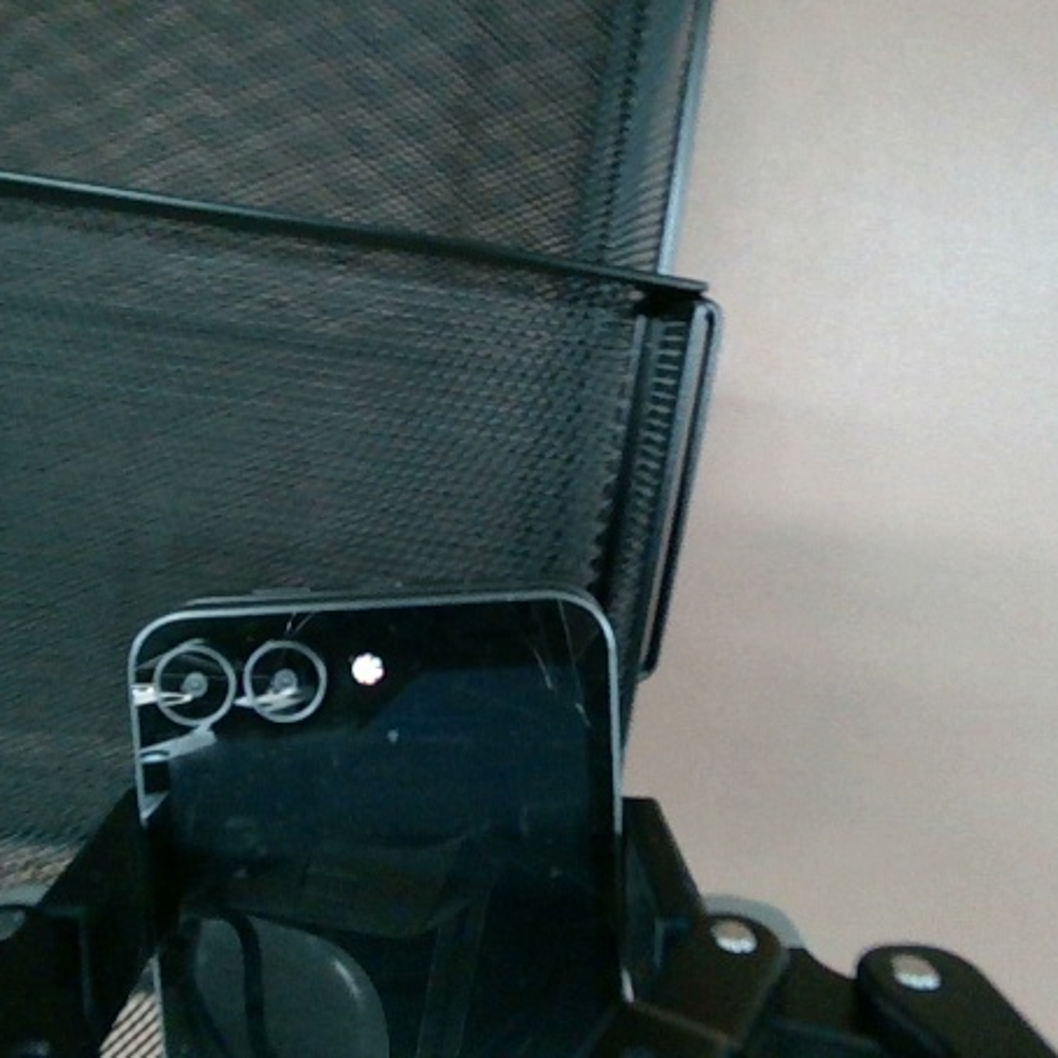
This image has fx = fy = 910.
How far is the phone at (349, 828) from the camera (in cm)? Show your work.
Physical size ≈ 7.1 cm
Edges: (155, 832), (619, 823)
Size in pixels = sqrt((619 - 155)^2 + (832 - 823)^2) = 464 px
Distance from the camera = focal length * physical size / size in pixels = 910 * 7.1 / 464 = 13.9 cm
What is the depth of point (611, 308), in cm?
19.3
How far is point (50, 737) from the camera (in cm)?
33.7
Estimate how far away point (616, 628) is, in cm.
20.6
